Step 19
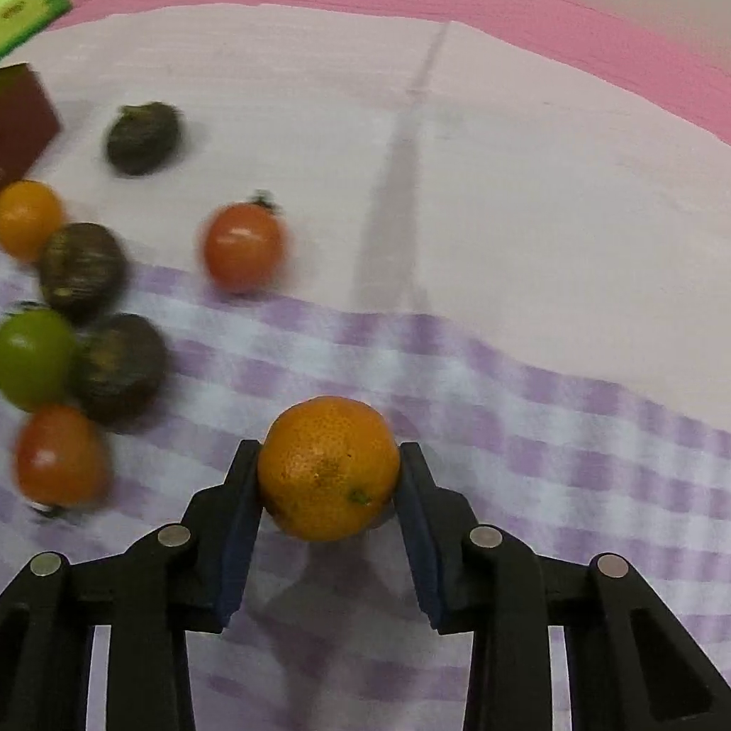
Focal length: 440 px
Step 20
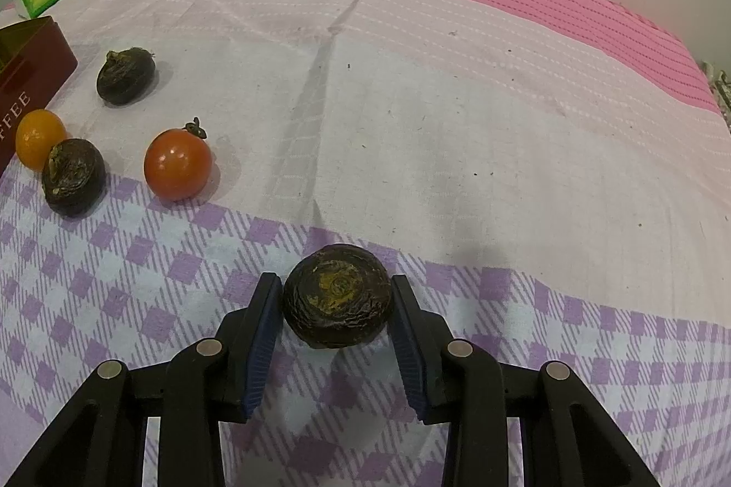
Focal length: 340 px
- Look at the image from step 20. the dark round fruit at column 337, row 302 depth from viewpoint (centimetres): 10.3
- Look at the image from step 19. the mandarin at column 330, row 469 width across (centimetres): 3.5
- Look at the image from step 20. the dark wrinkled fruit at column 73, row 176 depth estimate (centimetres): 13.1
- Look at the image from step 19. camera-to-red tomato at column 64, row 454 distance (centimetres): 10.9
